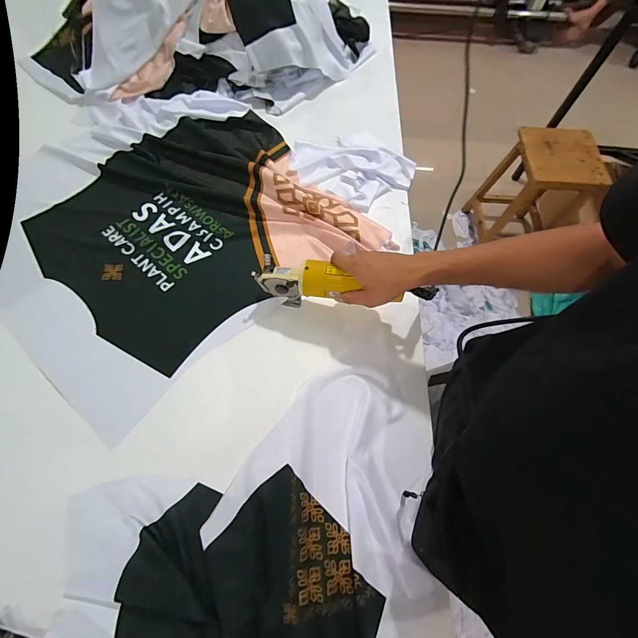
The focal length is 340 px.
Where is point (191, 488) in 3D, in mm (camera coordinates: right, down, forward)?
(-187, 248, 495)

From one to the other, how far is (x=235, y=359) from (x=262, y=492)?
0.21 m

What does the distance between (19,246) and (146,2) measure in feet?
2.07

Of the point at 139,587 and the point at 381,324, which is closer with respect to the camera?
the point at 139,587

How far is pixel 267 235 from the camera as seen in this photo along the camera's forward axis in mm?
685

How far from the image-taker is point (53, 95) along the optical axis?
2.806 ft

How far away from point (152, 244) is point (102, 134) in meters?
0.34

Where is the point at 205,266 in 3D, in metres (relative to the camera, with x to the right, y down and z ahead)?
(-0.221, -0.102, 0.657)

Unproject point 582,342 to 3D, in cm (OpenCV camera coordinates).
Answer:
(24.3, 2.1, 31.2)

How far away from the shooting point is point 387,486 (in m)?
0.49

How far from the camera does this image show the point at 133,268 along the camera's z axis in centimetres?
64.8

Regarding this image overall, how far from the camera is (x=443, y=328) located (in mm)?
1441

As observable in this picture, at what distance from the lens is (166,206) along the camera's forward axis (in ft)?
2.33

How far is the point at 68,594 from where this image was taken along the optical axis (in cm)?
43.4

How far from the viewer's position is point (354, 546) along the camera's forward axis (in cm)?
46.5

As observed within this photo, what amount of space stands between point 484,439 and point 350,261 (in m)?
0.30

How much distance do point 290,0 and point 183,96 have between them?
0.33 meters

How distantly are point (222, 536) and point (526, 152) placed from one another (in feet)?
5.32

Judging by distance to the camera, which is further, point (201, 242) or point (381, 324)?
point (201, 242)

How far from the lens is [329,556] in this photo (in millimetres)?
462

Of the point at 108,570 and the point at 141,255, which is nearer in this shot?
the point at 108,570

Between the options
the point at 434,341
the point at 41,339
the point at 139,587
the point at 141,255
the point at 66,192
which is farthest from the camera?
the point at 434,341

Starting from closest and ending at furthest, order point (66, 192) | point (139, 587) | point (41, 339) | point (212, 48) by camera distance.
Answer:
point (139, 587) < point (41, 339) < point (66, 192) < point (212, 48)
